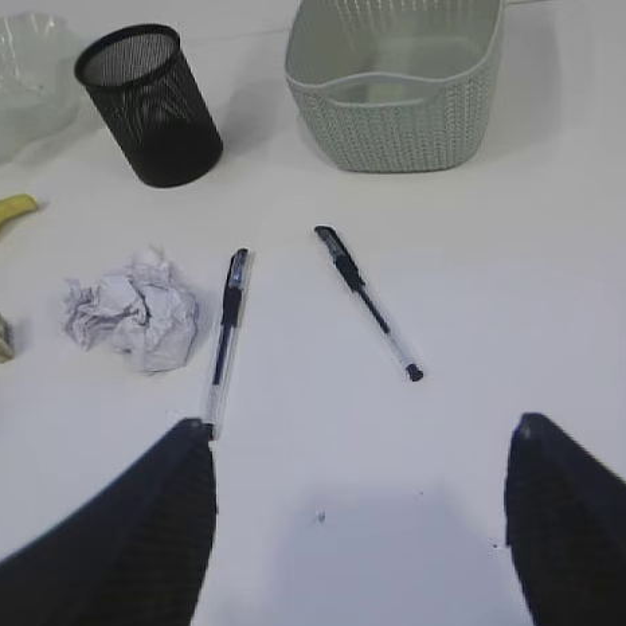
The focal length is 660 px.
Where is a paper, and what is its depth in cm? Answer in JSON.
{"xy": [139, 309], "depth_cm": 43.4}
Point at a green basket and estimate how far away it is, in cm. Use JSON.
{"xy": [392, 77], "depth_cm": 42.9}
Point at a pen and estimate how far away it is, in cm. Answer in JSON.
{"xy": [345, 265], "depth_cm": 46.5}
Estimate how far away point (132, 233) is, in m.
0.54
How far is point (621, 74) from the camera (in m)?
0.54
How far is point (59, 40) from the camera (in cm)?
68.5
